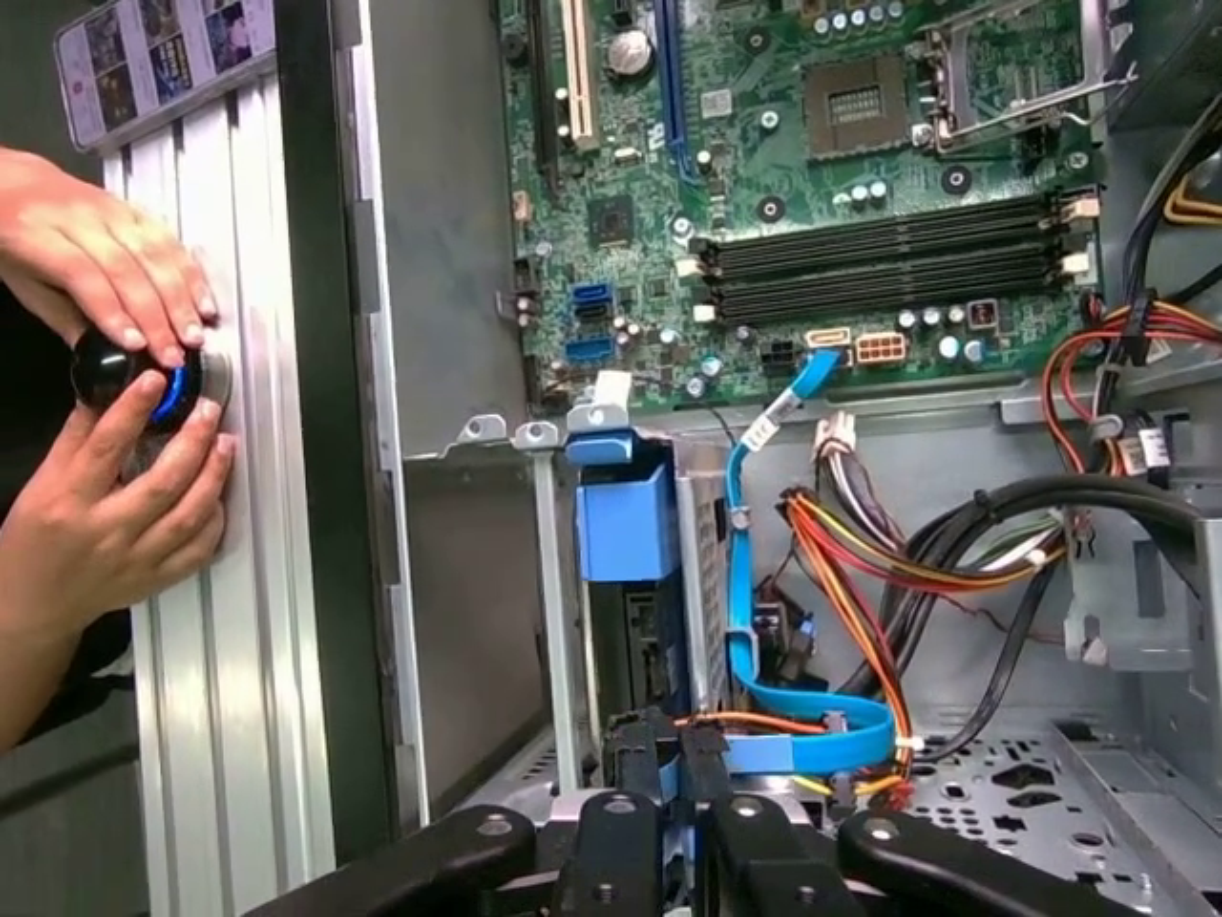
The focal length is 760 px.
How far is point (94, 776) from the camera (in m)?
1.292
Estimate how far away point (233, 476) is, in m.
0.432
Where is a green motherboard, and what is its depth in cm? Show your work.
Pixel: (753, 220)
Endpoints: (514, 204), (1066, 204)
Span in pixels = 1066 - 514 = 552 px
Actual span ≈ 23.3 cm
Distance = focal length · actual span / span in pixels = 760 · 23.3 / 552 = 32.1 cm
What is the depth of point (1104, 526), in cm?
25.8
